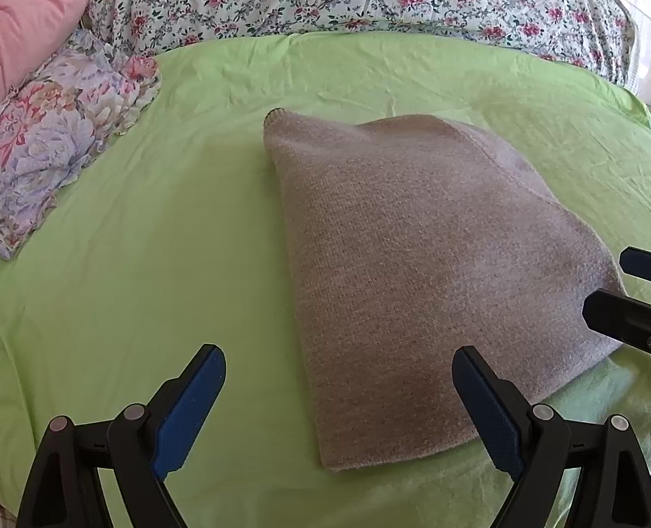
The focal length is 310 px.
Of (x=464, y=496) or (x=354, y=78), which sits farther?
(x=354, y=78)

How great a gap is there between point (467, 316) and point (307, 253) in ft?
0.301

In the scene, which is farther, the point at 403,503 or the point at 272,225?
the point at 272,225

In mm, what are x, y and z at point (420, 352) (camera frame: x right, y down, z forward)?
(44, 42, 134)

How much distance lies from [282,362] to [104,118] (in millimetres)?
528

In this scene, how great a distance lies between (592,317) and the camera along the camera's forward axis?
3.73 inches

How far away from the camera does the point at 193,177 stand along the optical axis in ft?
0.991

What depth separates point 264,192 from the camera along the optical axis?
10.82 inches

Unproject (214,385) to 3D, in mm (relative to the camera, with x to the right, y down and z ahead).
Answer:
(-41, 44, 101)

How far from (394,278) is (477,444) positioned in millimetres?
107

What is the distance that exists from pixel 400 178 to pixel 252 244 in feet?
0.405

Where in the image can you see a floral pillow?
(46, 147)

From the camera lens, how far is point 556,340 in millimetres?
134

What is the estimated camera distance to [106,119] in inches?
15.60

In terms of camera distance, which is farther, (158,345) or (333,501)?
(158,345)

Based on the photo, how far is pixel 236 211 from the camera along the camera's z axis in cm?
26.2

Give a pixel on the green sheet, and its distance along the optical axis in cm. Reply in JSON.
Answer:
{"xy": [145, 247], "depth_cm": 24.4}

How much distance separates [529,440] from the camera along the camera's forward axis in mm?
57

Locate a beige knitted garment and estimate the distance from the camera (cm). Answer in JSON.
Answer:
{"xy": [423, 277], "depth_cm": 15.0}

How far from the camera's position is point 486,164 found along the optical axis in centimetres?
20.8
